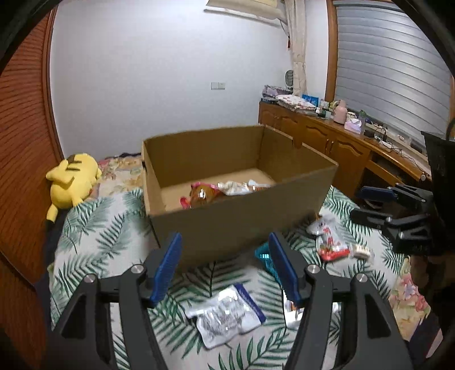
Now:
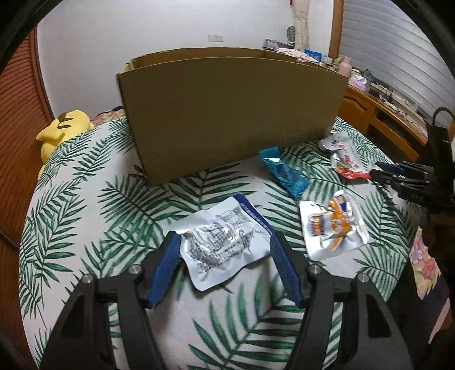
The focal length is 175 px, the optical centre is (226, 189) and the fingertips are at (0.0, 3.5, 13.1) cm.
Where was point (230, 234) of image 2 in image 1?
[228, 316]
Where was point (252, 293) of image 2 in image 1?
[245, 348]
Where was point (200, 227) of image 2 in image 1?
[209, 310]
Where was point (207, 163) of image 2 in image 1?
[215, 254]
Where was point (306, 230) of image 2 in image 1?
[286, 308]
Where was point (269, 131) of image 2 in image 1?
[263, 229]
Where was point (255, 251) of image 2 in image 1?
[246, 326]
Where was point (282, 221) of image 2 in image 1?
[268, 302]
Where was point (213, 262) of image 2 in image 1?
[217, 332]
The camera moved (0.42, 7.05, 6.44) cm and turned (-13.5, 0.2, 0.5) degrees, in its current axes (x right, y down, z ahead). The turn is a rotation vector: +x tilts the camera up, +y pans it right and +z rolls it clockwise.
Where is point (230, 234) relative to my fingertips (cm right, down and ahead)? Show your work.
In image 1: (228, 316)
Lens distortion: too large to triangulate
Depth by eye: about 13.5 cm
Right of the camera = (x - centre x) * depth / focal length = (230 - 226) * 13.5 / 175 = 0.3 cm
Down from the camera = (y - centre y) * depth / focal length = (234 - 189) * 13.5 / 175 = 3.5 cm
From the fingertips = (right, down, depth) - fingertips = (0.3, 3.5, 13.5) - (0.0, 3.5, 13.1) = (0.3, 0.0, 0.4) cm
Between the fingers? yes
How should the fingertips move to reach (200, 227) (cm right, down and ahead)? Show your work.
In image 1: (209, 310)
Lens distortion: too large to triangulate
Depth by eye: about 13.8 cm
Right of the camera = (x - centre x) * depth / focal length = (200 - 226) * 13.8 / 175 = -2.1 cm
Down from the camera = (y - centre y) * depth / focal length = (227 - 189) * 13.8 / 175 = 3.0 cm
From the fingertips = (right, down, depth) - fingertips = (-2.1, 3.0, 13.8) - (0.0, 3.5, 13.1) = (-2.1, -0.5, 0.7) cm
Between the fingers? maybe
